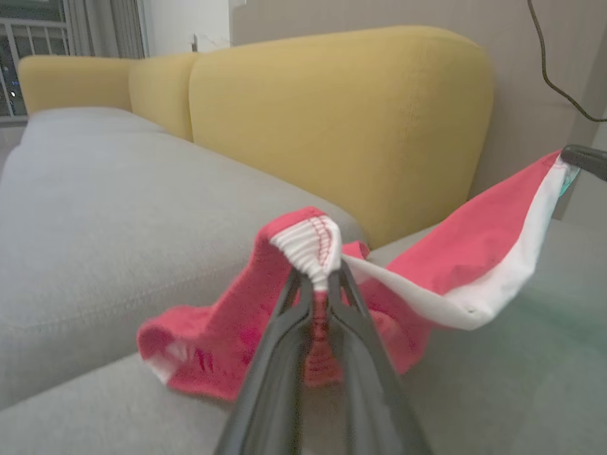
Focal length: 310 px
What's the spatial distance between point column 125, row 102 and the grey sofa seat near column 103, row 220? about 228.1 cm
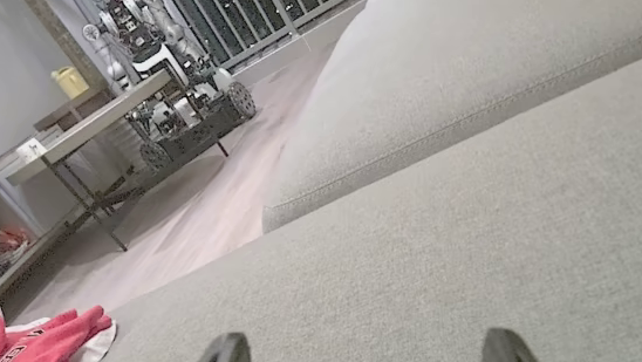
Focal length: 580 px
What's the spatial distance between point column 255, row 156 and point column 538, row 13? about 193.3 cm
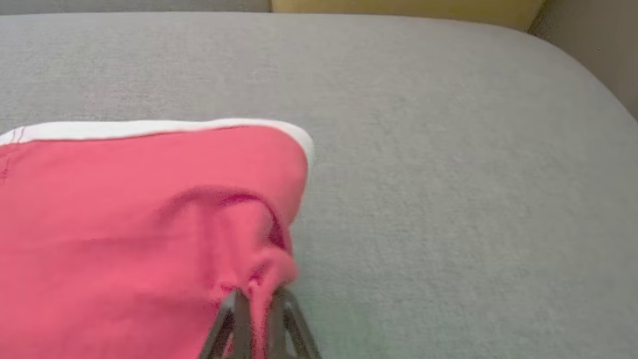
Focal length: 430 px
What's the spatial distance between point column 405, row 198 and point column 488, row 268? about 6.4 cm
